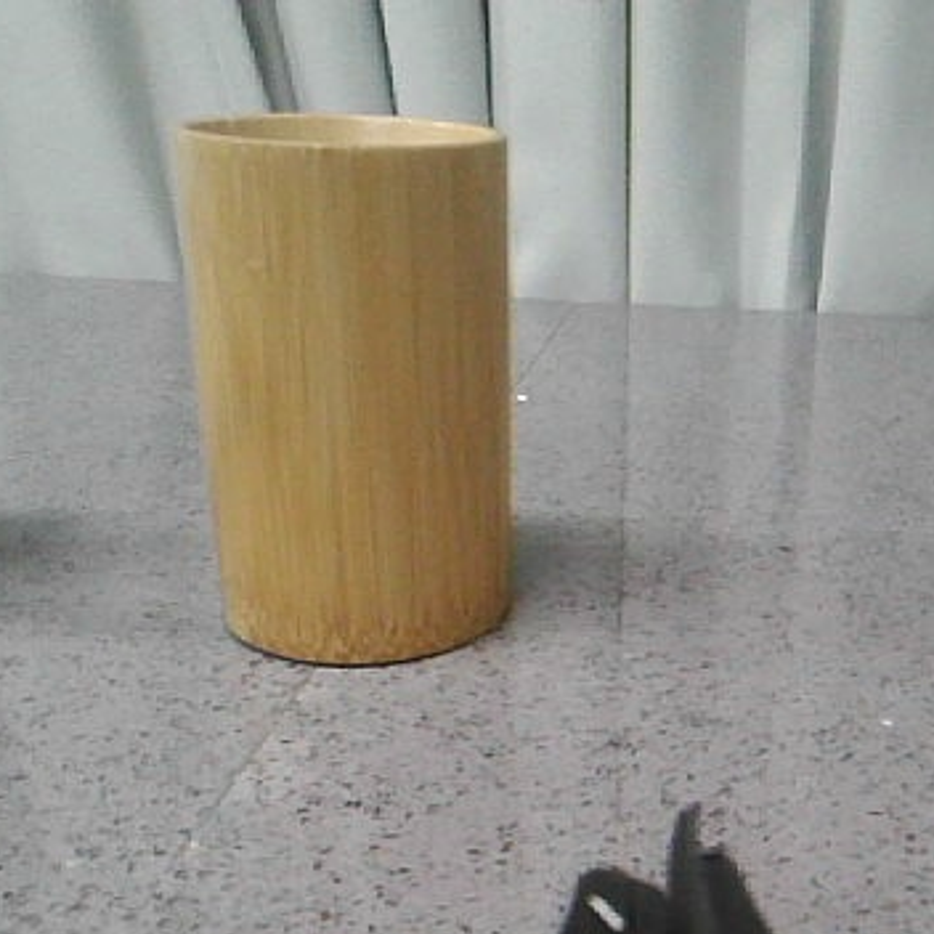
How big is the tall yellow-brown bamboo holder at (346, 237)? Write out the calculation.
Physical size ≈ 14.8 cm
Opposite edges: (341, 119), (353, 663)
Size in pixels = √((353 - 341)² + (663 - 119)²) = 544 px
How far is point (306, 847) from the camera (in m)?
0.273
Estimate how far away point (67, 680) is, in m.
0.336
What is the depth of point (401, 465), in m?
0.325
